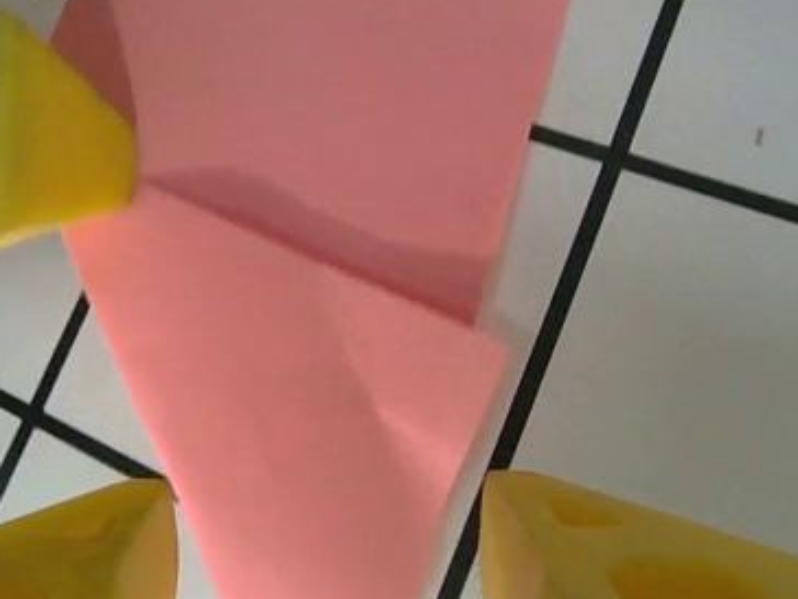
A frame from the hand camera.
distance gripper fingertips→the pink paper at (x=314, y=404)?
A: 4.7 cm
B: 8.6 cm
B
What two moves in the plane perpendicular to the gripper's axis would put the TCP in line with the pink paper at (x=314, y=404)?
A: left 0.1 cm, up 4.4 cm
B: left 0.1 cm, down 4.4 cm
B
